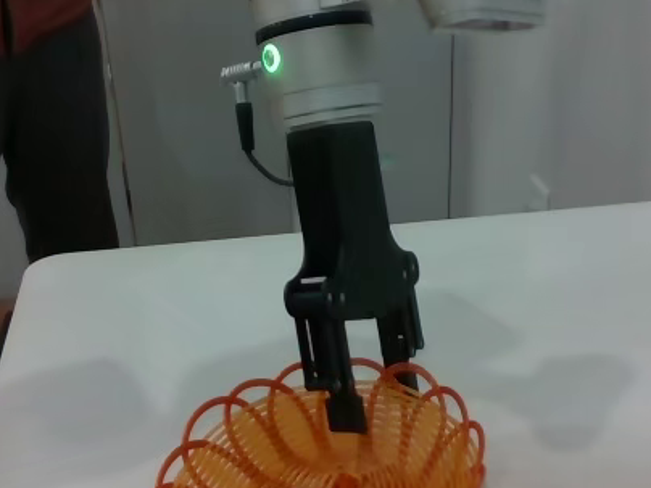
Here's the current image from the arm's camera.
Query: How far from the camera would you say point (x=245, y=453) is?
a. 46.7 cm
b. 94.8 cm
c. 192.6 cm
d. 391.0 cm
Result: a.
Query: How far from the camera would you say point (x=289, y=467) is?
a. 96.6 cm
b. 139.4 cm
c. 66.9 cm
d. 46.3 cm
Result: d.
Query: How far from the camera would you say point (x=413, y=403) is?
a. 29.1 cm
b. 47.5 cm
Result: b.
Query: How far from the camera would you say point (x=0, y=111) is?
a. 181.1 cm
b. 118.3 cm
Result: b.
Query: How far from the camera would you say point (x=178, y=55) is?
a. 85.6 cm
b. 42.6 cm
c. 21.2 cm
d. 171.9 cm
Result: d.
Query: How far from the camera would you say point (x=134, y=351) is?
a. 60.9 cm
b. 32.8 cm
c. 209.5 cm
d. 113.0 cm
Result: a.
